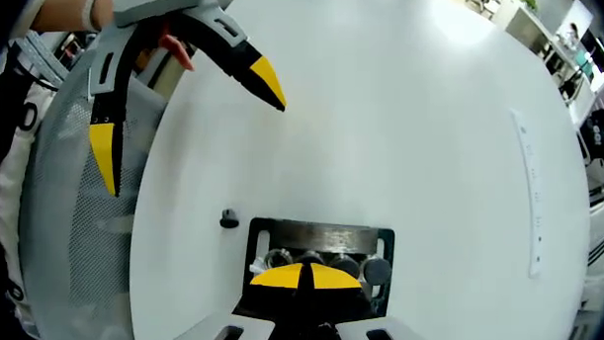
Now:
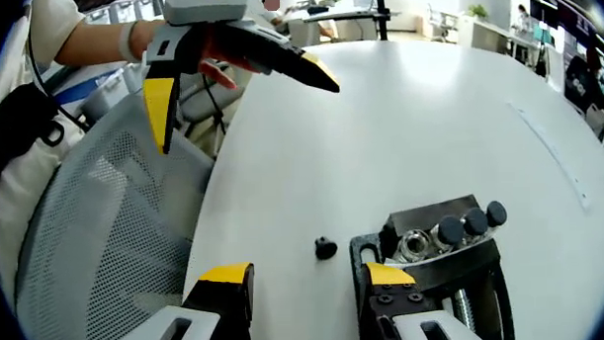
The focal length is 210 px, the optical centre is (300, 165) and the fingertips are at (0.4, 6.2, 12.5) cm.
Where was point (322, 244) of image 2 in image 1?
[225, 217]
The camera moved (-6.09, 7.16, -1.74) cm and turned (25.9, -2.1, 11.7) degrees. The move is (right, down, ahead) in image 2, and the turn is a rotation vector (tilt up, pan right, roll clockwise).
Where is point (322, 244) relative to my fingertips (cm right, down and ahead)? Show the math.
In image 1: (225, 217)
Lens distortion: small
Without the rotation = (225, 217) rotated by (-25.9, 2.1, -11.7) degrees = (241, 357)
Parallax in y = 357 - 244 = 113 px
Pixels from centre = 357 - 165 = 192 px
Depth = (focal length * move down - pixels from centre * move ahead) / parallax = (210 * 7.16 - 192 * (-1.74)) / 113 = (1503.6 - (-334.08)) / 113 = 1837.68 / 113 = 16.3 cm
Right of the camera ≈ 1.8 cm
Down from the camera ≈ 6.4 cm
From the fingertips = (right, down, depth) - fingertips = (1.8, 6.4, 16.3) - (0.4, 6.2, 12.5) = (1.4, 0.2, 3.8) cm
Between the fingers? no
